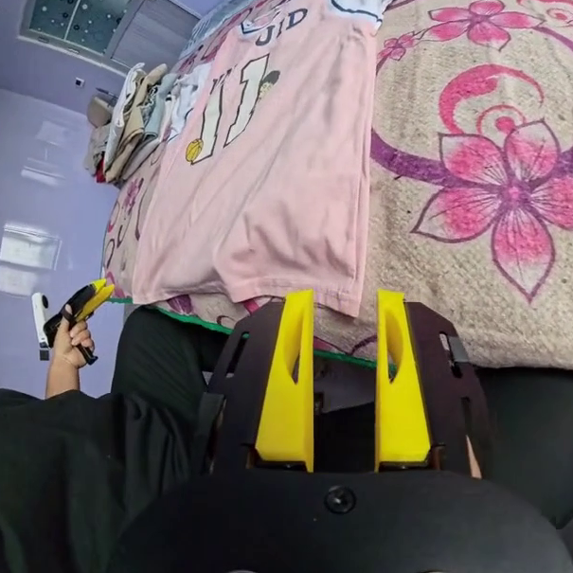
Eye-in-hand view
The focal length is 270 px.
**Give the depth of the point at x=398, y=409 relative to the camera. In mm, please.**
Its depth is about 63 mm.

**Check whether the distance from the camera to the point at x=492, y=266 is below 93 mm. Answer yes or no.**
no

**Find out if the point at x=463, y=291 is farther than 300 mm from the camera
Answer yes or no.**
no

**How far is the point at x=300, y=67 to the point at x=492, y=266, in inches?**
14.9 in

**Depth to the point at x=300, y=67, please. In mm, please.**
It's 319 mm away.

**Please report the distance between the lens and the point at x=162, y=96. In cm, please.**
Approximately 71.0 cm.

